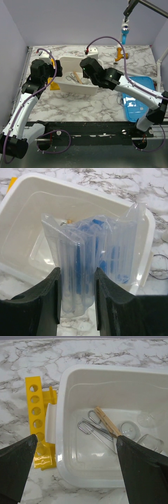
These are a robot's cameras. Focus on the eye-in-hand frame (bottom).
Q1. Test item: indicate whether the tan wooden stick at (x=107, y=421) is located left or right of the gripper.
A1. Going by the photo, right.

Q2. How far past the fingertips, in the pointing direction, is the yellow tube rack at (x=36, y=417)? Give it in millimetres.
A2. 133 millimetres along the approach axis.

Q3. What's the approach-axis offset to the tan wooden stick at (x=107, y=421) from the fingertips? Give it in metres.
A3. Estimated 0.183 metres.

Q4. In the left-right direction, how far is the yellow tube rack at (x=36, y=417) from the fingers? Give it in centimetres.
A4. 10.3 centimetres to the left, roughly.

